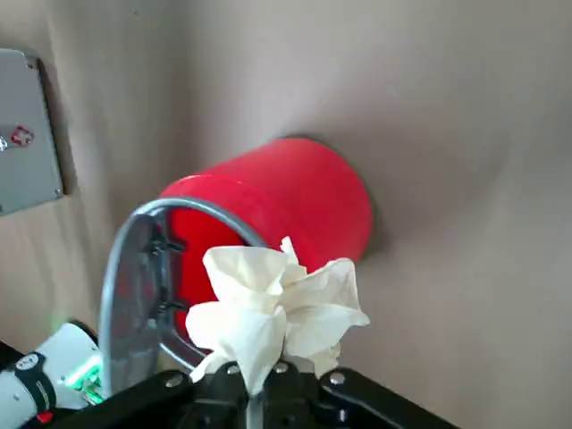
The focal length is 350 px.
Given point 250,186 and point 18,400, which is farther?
point 18,400

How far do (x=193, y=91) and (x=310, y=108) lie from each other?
0.546 feet

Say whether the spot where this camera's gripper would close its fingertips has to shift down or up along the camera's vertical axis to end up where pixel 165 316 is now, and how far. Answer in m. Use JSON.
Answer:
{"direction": "down", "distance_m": 0.033}

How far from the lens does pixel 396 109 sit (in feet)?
1.170

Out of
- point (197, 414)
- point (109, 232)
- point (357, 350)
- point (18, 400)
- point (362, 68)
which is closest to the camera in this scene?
point (197, 414)

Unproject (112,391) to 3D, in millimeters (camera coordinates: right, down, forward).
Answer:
(-117, 118, 229)

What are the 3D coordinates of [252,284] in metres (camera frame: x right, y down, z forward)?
(-0.015, 0.029, 0.145)

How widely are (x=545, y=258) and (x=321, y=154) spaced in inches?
9.85

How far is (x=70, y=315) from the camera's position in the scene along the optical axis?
2.715 ft

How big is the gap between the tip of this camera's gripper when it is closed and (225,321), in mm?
28

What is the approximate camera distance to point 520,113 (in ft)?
1.027

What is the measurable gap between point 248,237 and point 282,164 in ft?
0.350

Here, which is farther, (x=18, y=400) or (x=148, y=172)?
(x=18, y=400)

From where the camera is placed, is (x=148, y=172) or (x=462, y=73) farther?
(x=148, y=172)

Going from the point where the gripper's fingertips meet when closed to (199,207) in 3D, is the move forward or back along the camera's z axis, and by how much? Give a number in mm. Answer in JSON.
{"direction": "forward", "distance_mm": 79}

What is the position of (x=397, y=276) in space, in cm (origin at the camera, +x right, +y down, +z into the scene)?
(13.5, 7.4, 42.4)

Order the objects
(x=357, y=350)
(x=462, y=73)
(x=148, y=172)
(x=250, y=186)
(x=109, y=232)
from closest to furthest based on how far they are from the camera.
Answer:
(x=250, y=186) < (x=462, y=73) < (x=357, y=350) < (x=148, y=172) < (x=109, y=232)

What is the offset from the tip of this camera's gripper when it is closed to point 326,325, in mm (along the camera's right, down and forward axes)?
(25, -8, -10)

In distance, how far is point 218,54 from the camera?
420 mm

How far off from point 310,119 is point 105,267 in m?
0.534

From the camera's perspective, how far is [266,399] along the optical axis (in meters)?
0.091

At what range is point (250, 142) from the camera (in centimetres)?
44.5

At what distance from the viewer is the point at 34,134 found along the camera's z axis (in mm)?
573

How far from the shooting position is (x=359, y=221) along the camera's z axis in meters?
0.350

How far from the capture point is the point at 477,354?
415 mm

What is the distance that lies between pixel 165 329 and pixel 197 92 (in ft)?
0.986

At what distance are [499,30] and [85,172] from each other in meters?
0.630
